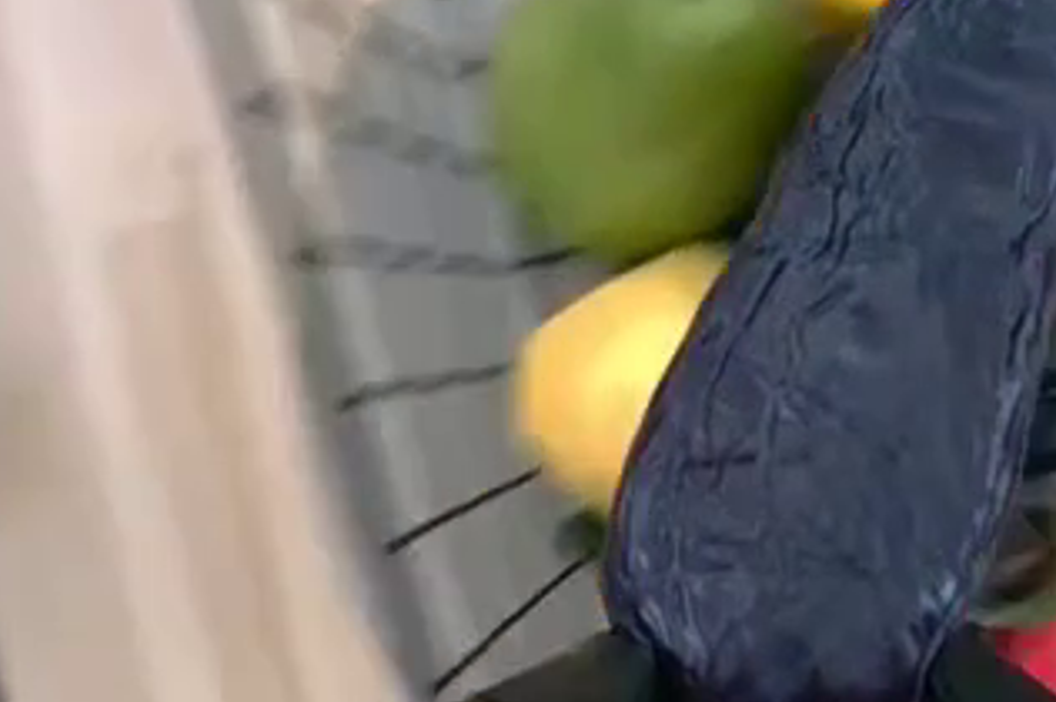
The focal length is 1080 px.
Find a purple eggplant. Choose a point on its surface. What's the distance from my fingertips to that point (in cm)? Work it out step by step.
Where the fingertips would meet: at (748, 680), depth ≈ 10.9 cm
Purple eggplant: at (867, 402), depth ≈ 9.9 cm
Forward = object depth - fingertip depth = 9.9 - 10.9 = -1.0 cm
Right of the fingertips ≈ 1.0 cm
Down from the fingertips ≈ -2.7 cm
Distance = sqrt(forward^2 + right^2 + down^2) = sqrt((-1.0)^2 + 1.0^2 + (-2.7)^2) = 3.0 cm
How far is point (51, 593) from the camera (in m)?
0.334
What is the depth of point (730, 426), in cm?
10.1
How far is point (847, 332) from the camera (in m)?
0.100
